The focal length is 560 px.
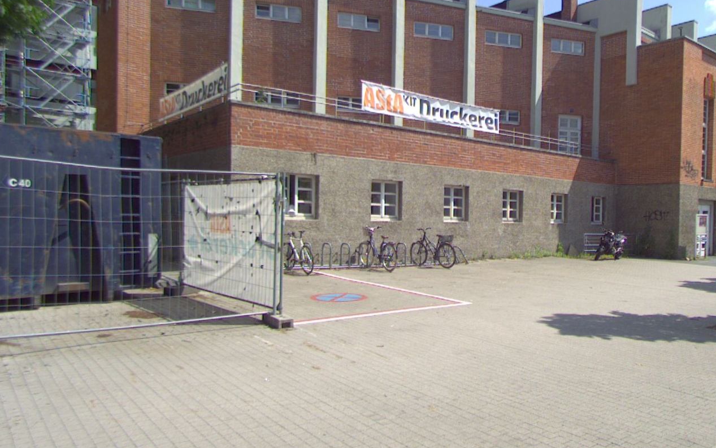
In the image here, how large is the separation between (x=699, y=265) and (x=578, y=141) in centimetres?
868

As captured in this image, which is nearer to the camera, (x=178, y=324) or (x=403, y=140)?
(x=178, y=324)

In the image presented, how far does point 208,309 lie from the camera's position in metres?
8.80

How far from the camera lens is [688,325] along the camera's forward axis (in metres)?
7.81

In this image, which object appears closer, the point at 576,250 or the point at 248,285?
the point at 248,285

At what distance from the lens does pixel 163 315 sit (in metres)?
8.34

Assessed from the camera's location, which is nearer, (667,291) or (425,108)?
(667,291)

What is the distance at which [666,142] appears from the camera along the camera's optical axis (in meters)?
22.5

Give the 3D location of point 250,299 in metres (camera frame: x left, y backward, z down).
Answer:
(1.57, -8.50, 1.07)

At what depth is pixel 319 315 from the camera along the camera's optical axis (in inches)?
329

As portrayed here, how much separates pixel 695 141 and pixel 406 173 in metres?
14.1

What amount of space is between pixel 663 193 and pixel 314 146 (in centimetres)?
1587

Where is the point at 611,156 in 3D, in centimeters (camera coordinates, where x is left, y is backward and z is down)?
(-1163, -2462, -295)

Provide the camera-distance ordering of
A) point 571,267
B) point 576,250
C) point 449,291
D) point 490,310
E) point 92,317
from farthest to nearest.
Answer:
point 576,250
point 571,267
point 449,291
point 490,310
point 92,317

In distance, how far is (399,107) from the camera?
17505mm

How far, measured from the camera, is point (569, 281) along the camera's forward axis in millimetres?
13056

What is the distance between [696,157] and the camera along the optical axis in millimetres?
22580

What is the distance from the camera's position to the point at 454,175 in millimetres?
18456

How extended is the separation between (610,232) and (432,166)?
7.74 meters

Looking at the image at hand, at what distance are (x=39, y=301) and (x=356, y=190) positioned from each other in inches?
341

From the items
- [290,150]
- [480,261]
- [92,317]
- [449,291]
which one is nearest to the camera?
[92,317]

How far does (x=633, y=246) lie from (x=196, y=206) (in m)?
20.2

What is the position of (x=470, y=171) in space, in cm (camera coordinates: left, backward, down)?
(-385, -1888, -172)
